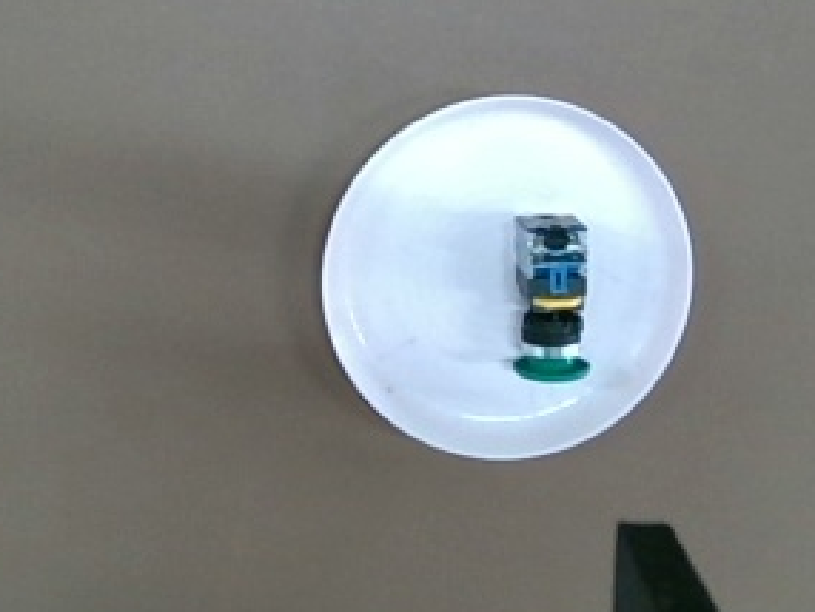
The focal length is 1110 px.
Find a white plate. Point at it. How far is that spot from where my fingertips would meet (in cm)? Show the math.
Where the fingertips would meet: at (302, 547), depth ≈ 16.4 cm
White plate: at (420, 300), depth ≈ 55.4 cm
Ahead = object depth - fingertip depth = 55.4 - 16.4 = 39.0 cm
Right of the fingertips ≈ 3.4 cm
Down from the fingertips ≈ 1.7 cm
Total distance = √(ahead² + right² + down²) = √(39.0² + 3.4² + 1.7²) = 39.2 cm
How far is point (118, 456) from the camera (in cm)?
56.0
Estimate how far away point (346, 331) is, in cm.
54.6
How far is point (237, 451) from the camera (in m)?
0.564
